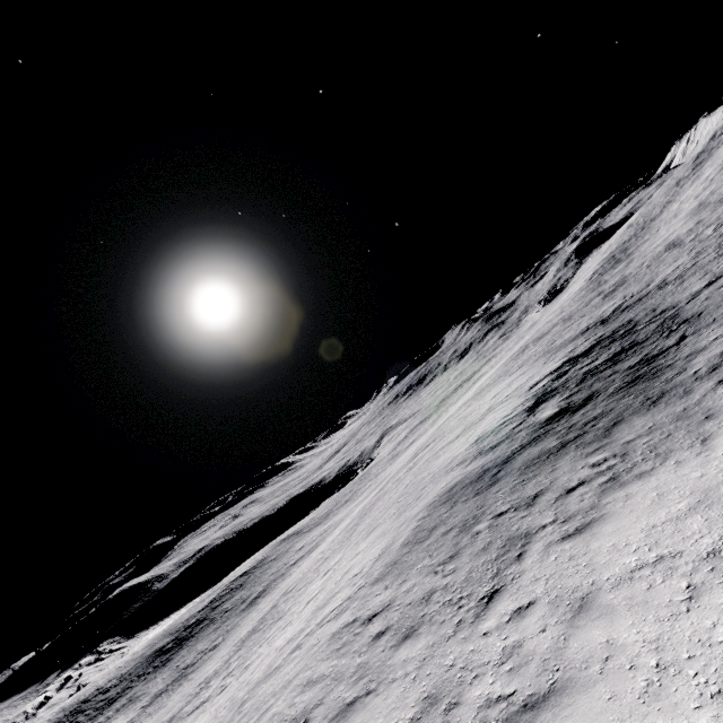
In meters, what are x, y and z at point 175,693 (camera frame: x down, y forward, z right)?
(30.78, 33.56, -17.25)

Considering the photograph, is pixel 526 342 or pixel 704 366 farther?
pixel 526 342

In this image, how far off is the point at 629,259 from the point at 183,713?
7264cm

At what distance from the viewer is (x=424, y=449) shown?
108ft

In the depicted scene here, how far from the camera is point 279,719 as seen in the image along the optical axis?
8.30 meters

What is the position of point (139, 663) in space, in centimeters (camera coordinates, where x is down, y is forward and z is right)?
(4313, 5159, -3168)

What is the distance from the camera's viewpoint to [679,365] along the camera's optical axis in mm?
13477

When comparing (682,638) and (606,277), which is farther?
(606,277)

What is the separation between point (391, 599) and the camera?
1021 cm

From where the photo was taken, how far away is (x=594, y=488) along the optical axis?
9.02 metres

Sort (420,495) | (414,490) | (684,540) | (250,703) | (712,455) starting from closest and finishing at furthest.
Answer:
(684,540)
(712,455)
(250,703)
(420,495)
(414,490)

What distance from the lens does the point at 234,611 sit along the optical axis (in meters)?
46.0

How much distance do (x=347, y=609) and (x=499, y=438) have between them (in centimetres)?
1056

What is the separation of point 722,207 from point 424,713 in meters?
54.1

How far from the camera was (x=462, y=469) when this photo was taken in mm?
17297

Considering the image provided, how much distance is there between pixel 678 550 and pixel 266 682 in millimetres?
13245

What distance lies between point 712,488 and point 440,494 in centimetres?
1071

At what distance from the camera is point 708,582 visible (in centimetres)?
464

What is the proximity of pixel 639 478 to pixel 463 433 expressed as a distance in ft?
57.3

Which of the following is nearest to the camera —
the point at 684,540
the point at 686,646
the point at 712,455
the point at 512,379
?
the point at 686,646

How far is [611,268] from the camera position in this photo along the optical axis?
6072cm

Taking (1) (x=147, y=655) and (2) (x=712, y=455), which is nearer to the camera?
(2) (x=712, y=455)

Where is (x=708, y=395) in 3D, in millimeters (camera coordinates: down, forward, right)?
(951, 9977, 9587)
